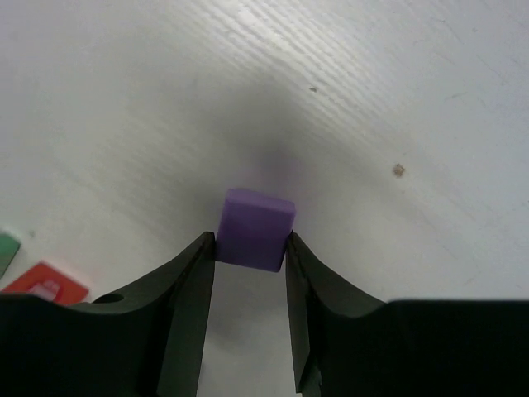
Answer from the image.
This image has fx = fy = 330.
Prompt: Looking at the frame, which way is the red block at (43, 281) from the lilac cube at (256, 221), up or down?
Response: Down

Prompt: What should the robot do to move the red block at (43, 281) to where the green block at (10, 246) is? Give the distances along the camera's left/right, up/down and forward/back. In centimeters, please.
Response: 1.7 cm left, then 1.8 cm up, then 0.0 cm back

Prompt: which way does the green block at (10, 246) need to move to get to the lilac cube at (256, 221)? left or right?
Response: Right

Prompt: Is the lilac cube at (256, 221) over 5 cm across?
Response: No

